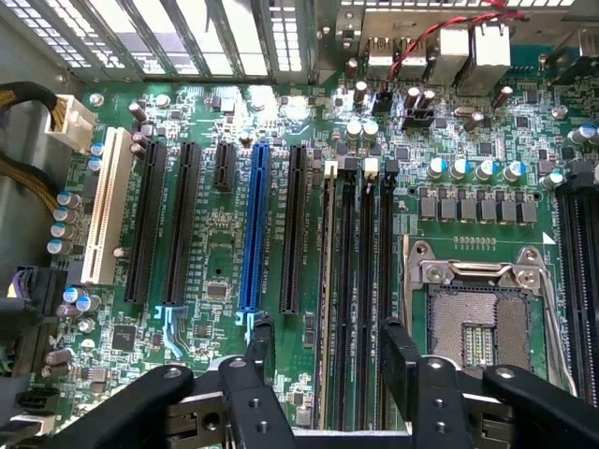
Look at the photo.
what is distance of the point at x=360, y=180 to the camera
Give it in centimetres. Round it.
About 20 cm from the camera.
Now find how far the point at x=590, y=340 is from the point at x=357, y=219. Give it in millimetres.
About 128 mm, straight-line.
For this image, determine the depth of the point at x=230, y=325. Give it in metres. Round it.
Close to 0.19 m.
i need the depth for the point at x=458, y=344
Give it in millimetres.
About 182 mm.
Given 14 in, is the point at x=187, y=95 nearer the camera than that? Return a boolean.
True
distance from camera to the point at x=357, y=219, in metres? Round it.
The camera is 0.20 m from the point at x=357, y=219.
